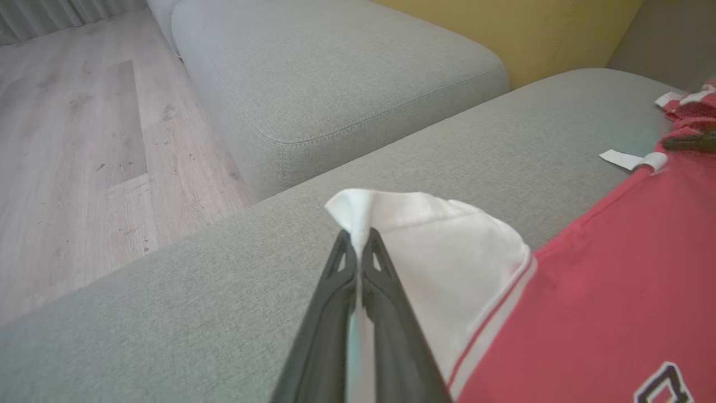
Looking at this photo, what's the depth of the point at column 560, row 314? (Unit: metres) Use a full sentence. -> The point at column 560, row 314 appears at a camera distance of 0.172m.
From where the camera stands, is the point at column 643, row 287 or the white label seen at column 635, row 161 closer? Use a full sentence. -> Out of the point at column 643, row 287 and the white label seen at column 635, row 161, closest to the camera is the point at column 643, row 287.
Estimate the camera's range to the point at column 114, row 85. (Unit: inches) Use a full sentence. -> Relative to the camera, the point at column 114, row 85 sits at a depth of 52.0in.
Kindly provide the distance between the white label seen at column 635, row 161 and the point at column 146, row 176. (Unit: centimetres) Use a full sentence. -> A string stretched from the white label seen at column 635, row 161 to the point at column 146, row 176 would measure 113.7cm.
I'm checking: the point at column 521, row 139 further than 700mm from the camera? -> No
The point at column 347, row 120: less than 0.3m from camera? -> No
